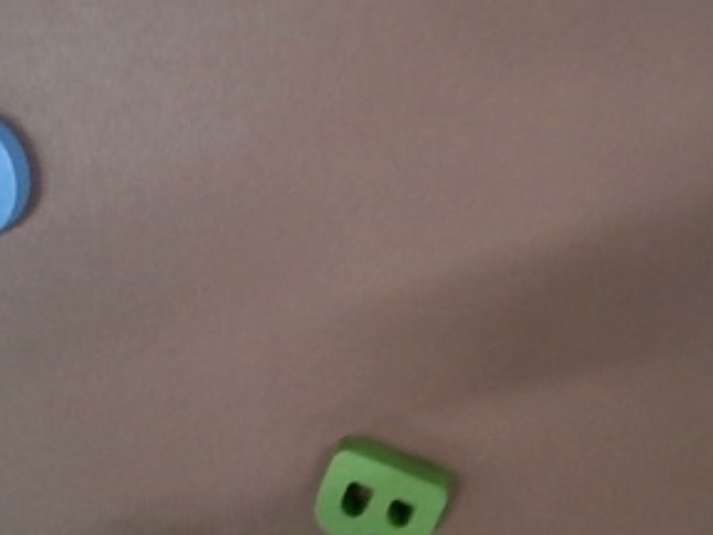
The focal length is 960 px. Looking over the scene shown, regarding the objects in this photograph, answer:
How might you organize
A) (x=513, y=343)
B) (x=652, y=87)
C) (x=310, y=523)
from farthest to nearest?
(x=310, y=523) > (x=513, y=343) > (x=652, y=87)

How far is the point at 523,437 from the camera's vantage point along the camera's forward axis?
248 millimetres

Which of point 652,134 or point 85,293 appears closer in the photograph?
point 652,134

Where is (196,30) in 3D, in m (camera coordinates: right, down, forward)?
(-0.037, -0.056, 0.229)

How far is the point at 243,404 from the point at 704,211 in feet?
0.42

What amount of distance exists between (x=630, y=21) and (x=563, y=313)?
0.07 m

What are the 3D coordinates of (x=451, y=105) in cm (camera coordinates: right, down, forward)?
(2.3, -3.8, 22.7)

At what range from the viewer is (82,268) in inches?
9.80

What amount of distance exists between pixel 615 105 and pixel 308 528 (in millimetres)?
138

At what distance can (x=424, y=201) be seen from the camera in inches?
9.20

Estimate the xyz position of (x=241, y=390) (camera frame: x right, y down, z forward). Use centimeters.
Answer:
(-2.9, 3.2, 25.3)

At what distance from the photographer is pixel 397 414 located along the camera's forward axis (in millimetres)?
250

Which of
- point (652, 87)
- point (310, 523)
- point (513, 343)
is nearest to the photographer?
point (652, 87)

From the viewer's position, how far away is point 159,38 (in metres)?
0.23

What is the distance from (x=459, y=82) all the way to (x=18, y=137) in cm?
10.8

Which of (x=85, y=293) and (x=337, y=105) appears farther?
(x=85, y=293)

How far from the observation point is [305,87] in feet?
0.75

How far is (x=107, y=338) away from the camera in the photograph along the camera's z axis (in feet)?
0.83

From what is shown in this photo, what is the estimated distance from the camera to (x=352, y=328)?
245 mm

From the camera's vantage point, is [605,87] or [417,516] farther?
[417,516]

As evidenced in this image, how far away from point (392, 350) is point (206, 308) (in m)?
0.05

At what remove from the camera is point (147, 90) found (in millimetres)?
234

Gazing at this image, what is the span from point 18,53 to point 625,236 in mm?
152
